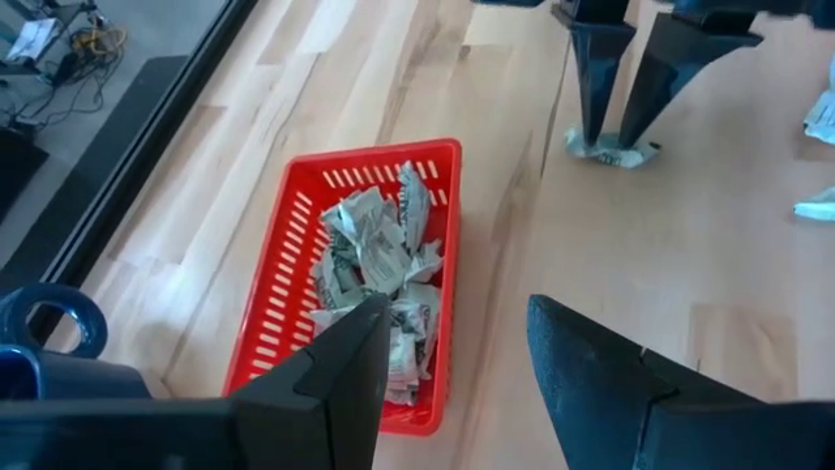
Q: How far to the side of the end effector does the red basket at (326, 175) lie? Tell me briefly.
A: That's 71 millimetres to the left.
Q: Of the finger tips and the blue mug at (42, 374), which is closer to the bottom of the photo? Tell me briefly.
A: The blue mug at (42, 374) is nearer the bottom of the photo than the finger tips.
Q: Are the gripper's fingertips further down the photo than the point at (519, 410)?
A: No.
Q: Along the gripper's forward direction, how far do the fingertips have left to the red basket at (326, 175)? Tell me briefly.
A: Approx. 172 millimetres.
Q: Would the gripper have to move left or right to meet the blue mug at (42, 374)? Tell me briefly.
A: Left, that's it.
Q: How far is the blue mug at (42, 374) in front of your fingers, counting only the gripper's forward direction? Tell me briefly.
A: Roughly 77 millimetres.
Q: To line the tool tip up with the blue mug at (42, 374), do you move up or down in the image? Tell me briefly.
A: Shift down.
